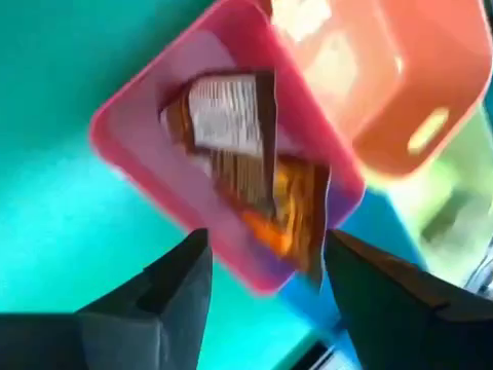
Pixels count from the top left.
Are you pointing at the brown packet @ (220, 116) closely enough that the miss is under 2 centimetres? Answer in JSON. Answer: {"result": false}
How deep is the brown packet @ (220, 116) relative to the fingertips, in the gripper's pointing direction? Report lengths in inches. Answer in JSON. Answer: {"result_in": 3.7}
